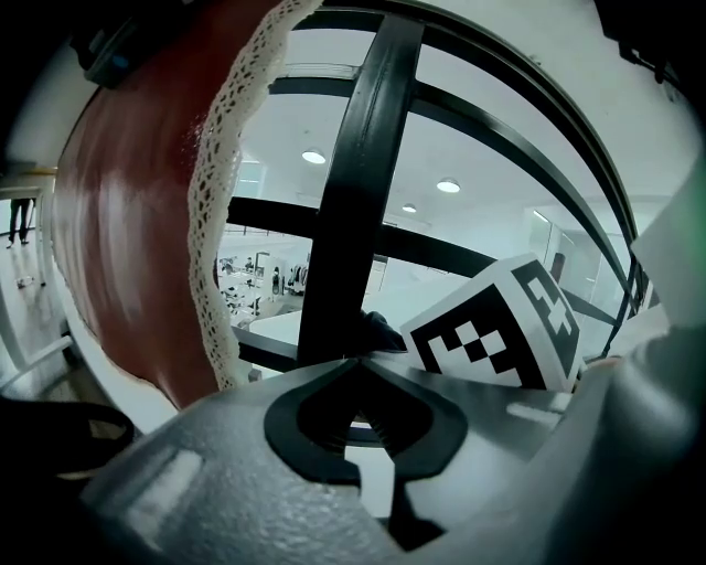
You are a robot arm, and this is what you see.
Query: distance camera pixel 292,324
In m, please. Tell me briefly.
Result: Pixel 292,324 sits 1.855 m from the camera.
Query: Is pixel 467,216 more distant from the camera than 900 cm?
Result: no
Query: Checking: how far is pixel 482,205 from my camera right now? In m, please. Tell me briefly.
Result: From the viewpoint of this photo, pixel 482,205 is 3.514 m away.
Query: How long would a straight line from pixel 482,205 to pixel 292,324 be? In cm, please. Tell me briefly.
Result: The distance from pixel 482,205 to pixel 292,324 is 495.8 cm.
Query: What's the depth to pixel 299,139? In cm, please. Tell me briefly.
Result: The distance from the camera to pixel 299,139 is 355.5 cm.
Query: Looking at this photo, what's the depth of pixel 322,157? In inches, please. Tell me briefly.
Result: Pixel 322,157 has a depth from the camera of 114.9 in.
